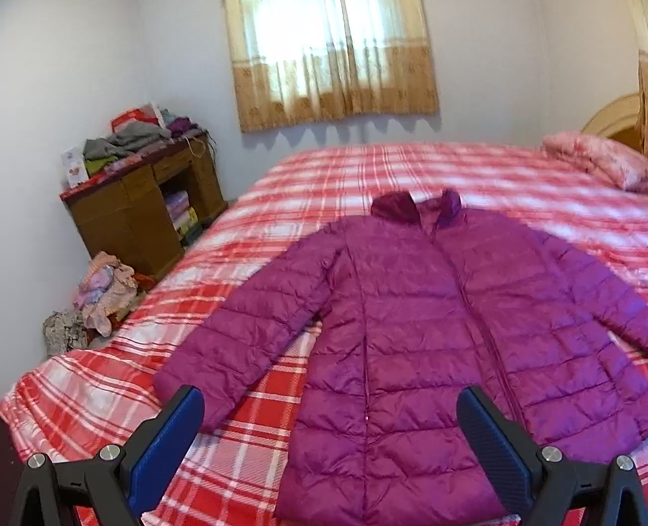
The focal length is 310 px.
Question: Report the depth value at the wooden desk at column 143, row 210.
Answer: ~60.4 in

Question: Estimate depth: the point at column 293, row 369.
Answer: ~13.6 in

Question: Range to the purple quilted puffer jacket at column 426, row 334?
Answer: ~13.2 in

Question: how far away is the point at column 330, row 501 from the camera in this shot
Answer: ~7.8 in

